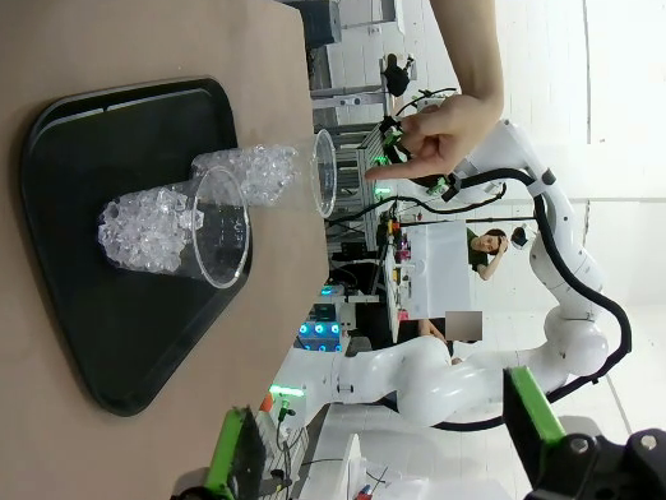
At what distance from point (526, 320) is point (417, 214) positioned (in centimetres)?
175.3

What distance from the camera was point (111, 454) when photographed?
34.4 centimetres

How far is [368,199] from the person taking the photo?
250.3 cm

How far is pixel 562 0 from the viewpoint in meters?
3.07

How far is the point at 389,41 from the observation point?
3579mm

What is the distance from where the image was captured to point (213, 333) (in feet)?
1.78

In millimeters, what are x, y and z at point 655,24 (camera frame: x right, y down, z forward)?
(2662, -1968, 2879)

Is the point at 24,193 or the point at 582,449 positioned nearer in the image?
the point at 582,449

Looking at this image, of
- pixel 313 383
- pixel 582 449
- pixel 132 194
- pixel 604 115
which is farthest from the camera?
pixel 604 115

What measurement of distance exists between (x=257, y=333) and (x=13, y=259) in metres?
0.43

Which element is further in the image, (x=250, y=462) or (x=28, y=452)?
(x=28, y=452)

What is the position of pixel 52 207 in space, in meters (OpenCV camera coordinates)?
(-0.207, -0.033, 0.297)

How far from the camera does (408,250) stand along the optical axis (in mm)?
2831

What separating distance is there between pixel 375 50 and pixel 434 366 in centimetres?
338.0

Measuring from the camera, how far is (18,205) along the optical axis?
0.26m

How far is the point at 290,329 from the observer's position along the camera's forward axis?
80.2cm

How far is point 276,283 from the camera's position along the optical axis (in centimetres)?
74.3

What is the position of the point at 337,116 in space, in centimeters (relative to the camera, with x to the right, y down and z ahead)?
(2.7, -115.9, 388.5)

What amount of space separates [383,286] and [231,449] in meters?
2.64

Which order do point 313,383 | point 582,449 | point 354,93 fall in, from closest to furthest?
point 582,449, point 313,383, point 354,93

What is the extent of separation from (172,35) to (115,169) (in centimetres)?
17.2

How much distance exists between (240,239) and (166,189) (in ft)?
0.25

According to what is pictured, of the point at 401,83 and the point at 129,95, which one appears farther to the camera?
the point at 401,83
